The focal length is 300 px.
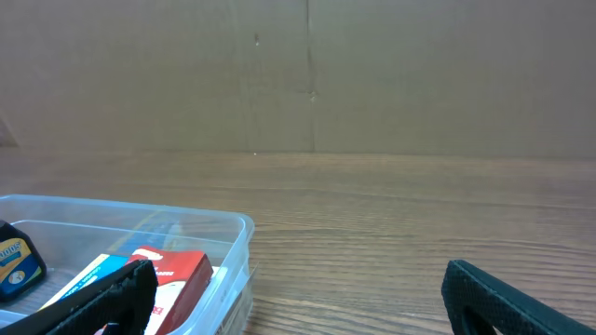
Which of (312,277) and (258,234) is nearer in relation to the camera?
(312,277)

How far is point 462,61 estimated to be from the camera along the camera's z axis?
518 mm

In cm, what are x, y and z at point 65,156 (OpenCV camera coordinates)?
(-56.1, -2.3, 73.1)

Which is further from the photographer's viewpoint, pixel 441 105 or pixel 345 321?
pixel 441 105

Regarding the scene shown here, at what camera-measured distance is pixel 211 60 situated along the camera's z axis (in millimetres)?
606

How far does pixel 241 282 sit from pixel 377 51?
459mm

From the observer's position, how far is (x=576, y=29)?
466 mm

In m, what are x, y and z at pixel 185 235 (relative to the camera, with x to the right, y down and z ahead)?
(-0.106, 0.068, 0.293)

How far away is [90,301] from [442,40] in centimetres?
58.7

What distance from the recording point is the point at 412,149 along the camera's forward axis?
0.60 m

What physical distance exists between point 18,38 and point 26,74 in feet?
0.27

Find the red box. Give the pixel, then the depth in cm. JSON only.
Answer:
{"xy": [177, 274], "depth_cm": 24.7}

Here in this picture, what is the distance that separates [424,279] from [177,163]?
0.53m

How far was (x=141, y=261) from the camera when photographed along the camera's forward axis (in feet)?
0.30

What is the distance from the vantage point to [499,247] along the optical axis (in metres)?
0.36

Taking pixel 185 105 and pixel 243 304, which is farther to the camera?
pixel 185 105

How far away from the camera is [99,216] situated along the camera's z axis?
0.32 meters

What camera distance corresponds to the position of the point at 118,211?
1.022 feet
